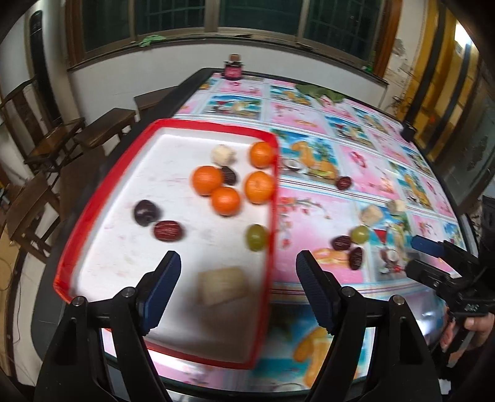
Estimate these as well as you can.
For a two-finger grasp, how wide is the green grape (cm)?
I'd estimate 2 centimeters.
Which is further into the scene, the red-rimmed white tray or the beige block?
That would be the red-rimmed white tray.
Camera-to-pale round cake range (cm)?
Close to 24 centimeters.
How far does the green grape lie from the point of view of this shot (cm)?
Its depth is about 18 centimeters.
